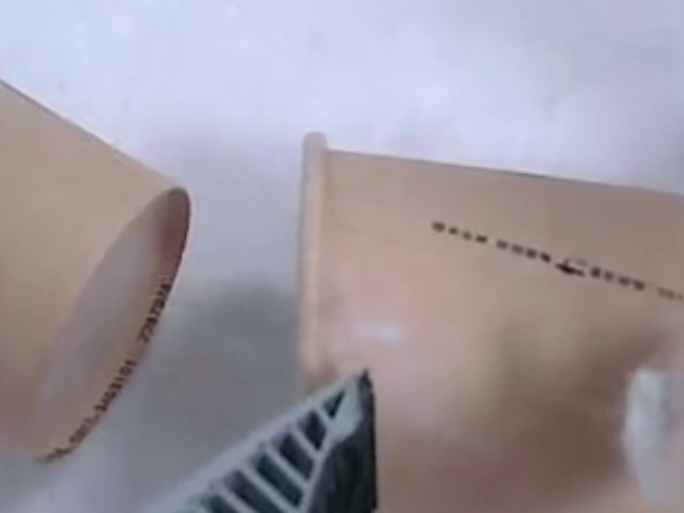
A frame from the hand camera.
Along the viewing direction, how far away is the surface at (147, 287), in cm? ~19.2 centimeters
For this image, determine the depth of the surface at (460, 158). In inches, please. ~8.2 inches
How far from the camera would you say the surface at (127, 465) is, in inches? ~7.8 inches
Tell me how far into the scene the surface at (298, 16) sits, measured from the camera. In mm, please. ~223 millimeters
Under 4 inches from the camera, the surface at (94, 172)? no
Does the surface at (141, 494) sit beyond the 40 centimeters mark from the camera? no
